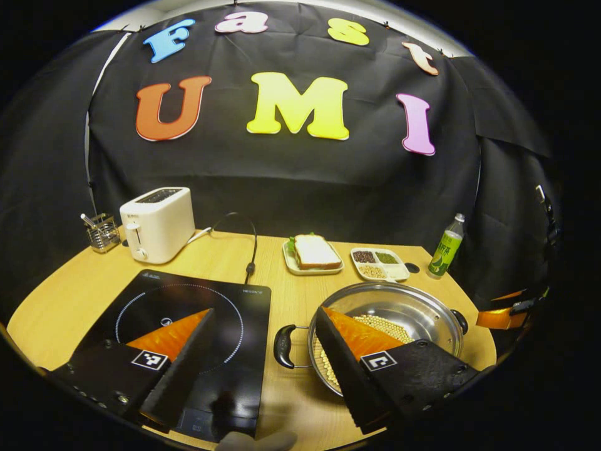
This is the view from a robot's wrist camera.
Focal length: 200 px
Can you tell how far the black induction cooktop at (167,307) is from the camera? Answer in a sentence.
Relative to the camera, the black induction cooktop at (167,307) sits at a depth of 232 mm.
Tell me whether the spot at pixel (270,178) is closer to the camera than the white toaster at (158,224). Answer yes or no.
No
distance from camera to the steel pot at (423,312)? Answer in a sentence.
The steel pot at (423,312) is at a depth of 278 mm.
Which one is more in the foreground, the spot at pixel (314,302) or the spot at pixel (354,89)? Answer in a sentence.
Measured from the camera, the closer of the spot at pixel (314,302) and the spot at pixel (354,89) is the spot at pixel (314,302).
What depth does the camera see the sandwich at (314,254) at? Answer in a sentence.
The camera is separated from the sandwich at (314,254) by 471 mm.
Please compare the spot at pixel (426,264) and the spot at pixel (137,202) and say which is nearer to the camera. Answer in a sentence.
Comparing the spot at pixel (426,264) with the spot at pixel (137,202), the nearer to the camera is the spot at pixel (137,202).
